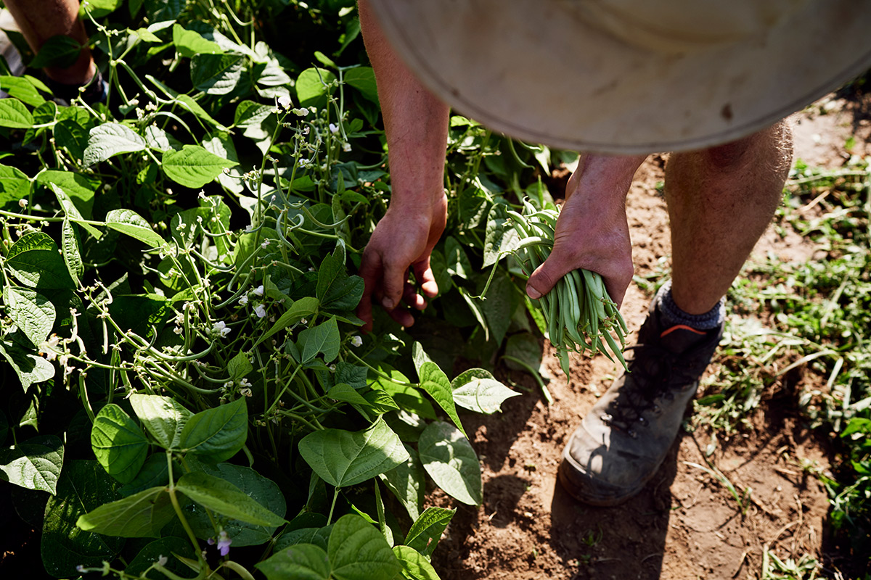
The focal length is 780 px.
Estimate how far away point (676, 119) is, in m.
0.469
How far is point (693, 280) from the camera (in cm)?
84.8
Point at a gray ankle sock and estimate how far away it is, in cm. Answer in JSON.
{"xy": [684, 317], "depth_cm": 88.3}
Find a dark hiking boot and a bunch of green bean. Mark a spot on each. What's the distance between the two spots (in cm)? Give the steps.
Dark hiking boot: at (637, 414), depth ≈ 91.6 cm
Bunch of green bean: at (570, 293), depth ≈ 69.7 cm
Offset in the image plane ≈ 18.5 cm
Depth offset = 91.6 − 69.7 = 21.9 cm
Straight-line distance = √(offset in the image plane² + depth offset²) = √(18.5² + 21.9²) = 28.7 cm
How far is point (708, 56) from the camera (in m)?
0.454
